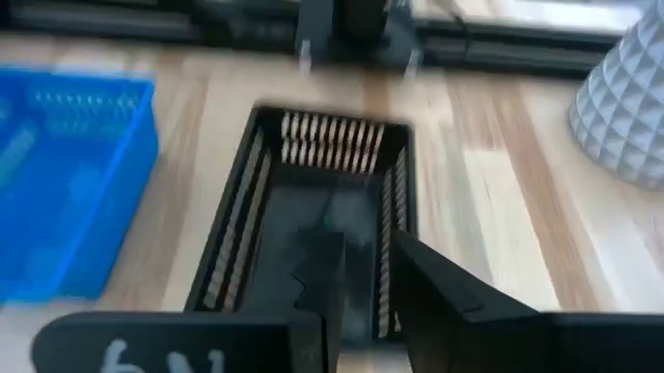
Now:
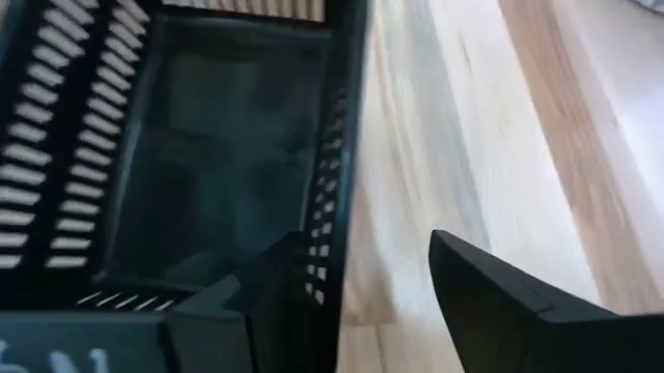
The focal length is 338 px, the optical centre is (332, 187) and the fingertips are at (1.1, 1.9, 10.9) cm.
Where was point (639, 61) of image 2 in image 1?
[609, 212]
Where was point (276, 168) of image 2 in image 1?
[353, 252]
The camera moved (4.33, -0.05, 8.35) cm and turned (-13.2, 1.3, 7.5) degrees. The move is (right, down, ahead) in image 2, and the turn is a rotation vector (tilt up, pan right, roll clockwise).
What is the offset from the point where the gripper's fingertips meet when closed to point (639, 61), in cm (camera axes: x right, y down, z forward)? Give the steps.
In image 1: (609, 212)
Lens distortion: small
Without the rotation = (609, 212) rotated by (13.2, -1.3, -7.5) degrees = (598, 98)
Shift in x = 598 - 639 = -41 px
Pixels from centre = 598 - 332 = 266 px
Depth = (focal length × move right - pixels from centre × move ahead) / shift = (338 × 4.33 - 266 × 8.35) / (-41) = (1463.54 - 2221.1) / (-41) = -757.56 / (-41) = 18.5 cm
Right of the camera ≈ 17.0 cm
Down from the camera ≈ -7.0 cm
From the fingertips = (right, down, depth) - fingertips = (17.0, -7.0, 18.5) - (1.1, 1.9, 10.9) = (15.9, -8.9, 7.6) cm
Would closing now pinch that exact spot? no
